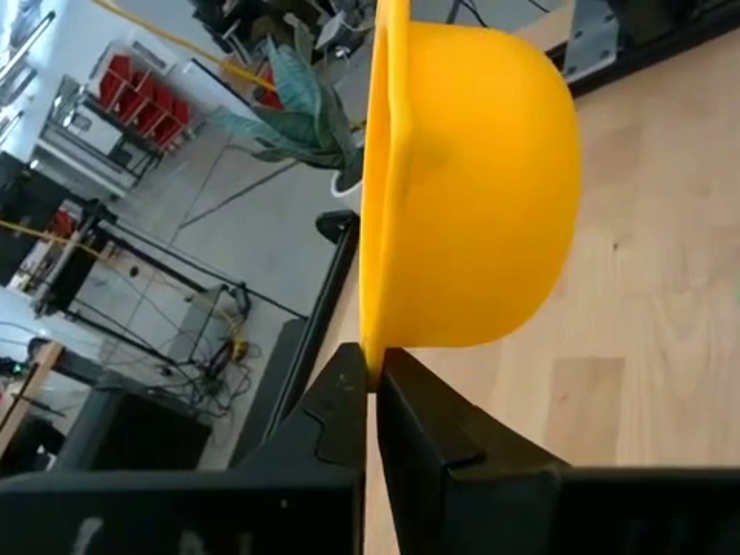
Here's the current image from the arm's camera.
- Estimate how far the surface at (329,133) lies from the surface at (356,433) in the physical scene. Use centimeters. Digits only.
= 54.4
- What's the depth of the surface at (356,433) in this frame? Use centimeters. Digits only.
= 6.5
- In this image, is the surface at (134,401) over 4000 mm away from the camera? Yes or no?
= no
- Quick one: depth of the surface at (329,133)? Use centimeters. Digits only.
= 57.4
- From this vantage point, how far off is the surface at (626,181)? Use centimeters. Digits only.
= 42.4
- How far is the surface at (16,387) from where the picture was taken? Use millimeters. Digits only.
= 2345
